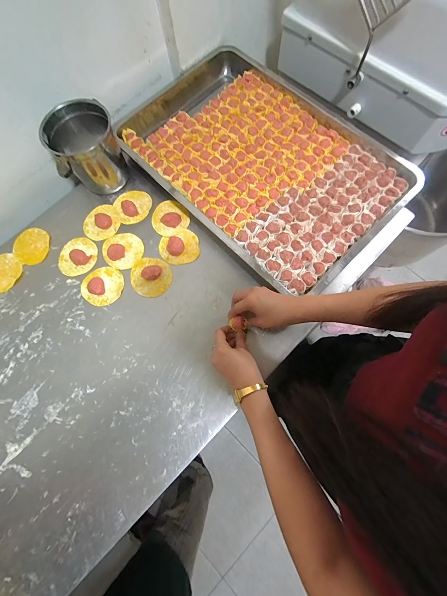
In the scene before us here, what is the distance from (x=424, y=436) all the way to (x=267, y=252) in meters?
0.387

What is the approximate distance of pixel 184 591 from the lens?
1.953 ft

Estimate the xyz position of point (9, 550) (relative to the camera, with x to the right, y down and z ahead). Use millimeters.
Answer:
(-335, 394, 415)

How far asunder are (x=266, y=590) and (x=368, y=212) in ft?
4.351

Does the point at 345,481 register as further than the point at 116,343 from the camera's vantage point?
No

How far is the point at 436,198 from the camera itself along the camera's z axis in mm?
966

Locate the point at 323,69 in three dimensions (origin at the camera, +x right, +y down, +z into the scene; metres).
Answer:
(0.243, -0.557, 0.648)

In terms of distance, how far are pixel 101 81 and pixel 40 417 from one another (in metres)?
0.675

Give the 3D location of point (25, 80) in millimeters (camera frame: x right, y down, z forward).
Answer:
(-360, -396, 485)

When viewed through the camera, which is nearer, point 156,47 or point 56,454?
point 56,454

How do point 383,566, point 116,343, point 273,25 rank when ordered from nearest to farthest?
point 383,566 < point 116,343 < point 273,25

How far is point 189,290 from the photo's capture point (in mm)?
534

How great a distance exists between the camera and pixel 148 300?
53.1 cm

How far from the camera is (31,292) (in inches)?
21.47

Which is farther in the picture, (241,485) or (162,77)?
(241,485)

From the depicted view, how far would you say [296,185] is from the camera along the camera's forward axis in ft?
1.816

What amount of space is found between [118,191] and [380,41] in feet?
2.014

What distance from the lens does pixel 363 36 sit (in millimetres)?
537

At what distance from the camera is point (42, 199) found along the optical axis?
62.6cm

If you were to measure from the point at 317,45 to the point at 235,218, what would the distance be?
1.542 ft

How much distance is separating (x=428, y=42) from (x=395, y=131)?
0.164 metres

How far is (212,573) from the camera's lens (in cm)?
96.8

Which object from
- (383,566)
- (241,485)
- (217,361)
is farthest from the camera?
(241,485)
